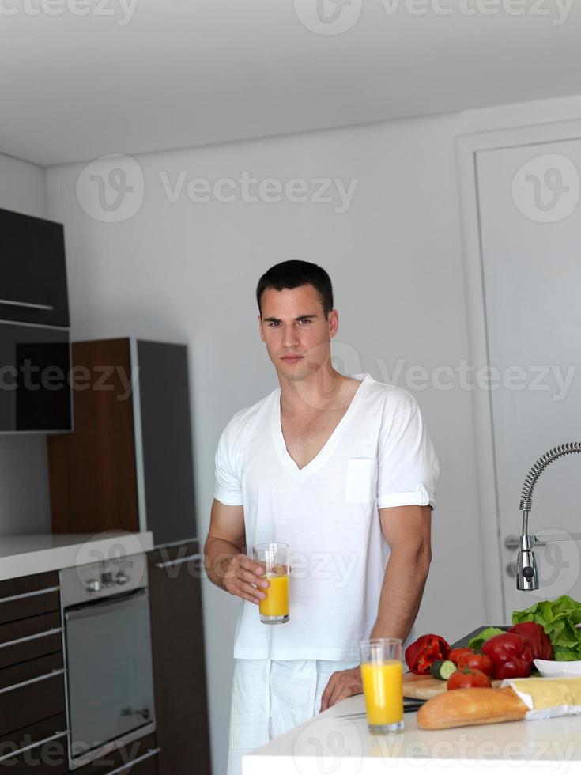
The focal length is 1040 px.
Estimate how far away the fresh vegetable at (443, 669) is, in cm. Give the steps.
Endpoints: (430, 670), (456, 670)
Actual size ~ 4.3 cm
Size in the image = 456 - 430 = 26 px
Distance from the camera = focal length * actual size / size in the image = 1040 * 4.3 / 26 = 172.0 cm
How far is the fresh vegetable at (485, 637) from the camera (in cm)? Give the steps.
Endpoints: (471, 648), (499, 627)
Actual size ~ 6.5 cm
Size in the image = sqrt((499 - 471)**2 + (648 - 627)**2) = 35 px
Distance from the camera = focal length * actual size / size in the image = 1040 * 6.5 / 35 = 193.1 cm
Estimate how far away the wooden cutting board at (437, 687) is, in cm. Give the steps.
Endpoints: (404, 678), (499, 685)
Actual size ~ 14.9 cm
Size in the image = sqrt((499 - 404)**2 + (685 - 678)**2) = 95 px
Distance from the camera = focal length * actual size / size in the image = 1040 * 14.9 / 95 = 163.1 cm
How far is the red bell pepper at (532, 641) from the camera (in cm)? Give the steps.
Endpoints: (519, 623), (552, 659)
Actual size ~ 8.4 cm
Size in the image = sqrt((552 - 519)**2 + (659 - 623)**2) = 49 px
Distance from the camera = focal length * actual size / size in the image = 1040 * 8.4 / 49 = 178.3 cm
